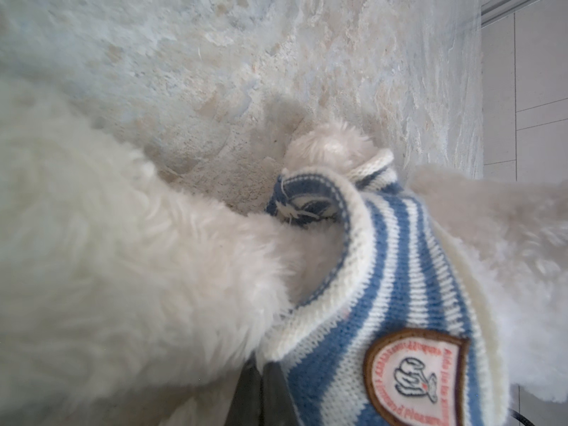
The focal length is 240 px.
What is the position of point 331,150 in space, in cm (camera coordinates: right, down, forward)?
(2.3, -2.9, 12.4)

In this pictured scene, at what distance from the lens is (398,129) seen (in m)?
0.283

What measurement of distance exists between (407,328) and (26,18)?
0.553 feet

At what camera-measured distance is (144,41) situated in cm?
10.3

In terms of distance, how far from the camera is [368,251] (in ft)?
0.277

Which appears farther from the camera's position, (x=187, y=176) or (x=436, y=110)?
(x=436, y=110)

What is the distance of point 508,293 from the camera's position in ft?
0.367

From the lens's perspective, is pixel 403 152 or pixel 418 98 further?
pixel 418 98

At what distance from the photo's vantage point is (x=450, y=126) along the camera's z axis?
16.35 inches

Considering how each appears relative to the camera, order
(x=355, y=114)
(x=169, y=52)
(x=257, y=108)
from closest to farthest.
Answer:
(x=169, y=52) < (x=257, y=108) < (x=355, y=114)

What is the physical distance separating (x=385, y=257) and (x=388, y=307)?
17 millimetres

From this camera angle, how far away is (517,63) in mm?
597

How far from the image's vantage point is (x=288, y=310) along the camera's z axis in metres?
0.085

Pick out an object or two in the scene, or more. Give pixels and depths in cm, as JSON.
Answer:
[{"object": "badge", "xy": [414, 376], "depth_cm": 8.6}]

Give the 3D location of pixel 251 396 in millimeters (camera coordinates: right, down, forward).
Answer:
(-10, 49, 65)

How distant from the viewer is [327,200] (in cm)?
10.0

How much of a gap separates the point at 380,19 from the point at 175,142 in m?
0.256

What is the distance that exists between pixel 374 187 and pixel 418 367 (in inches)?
2.68
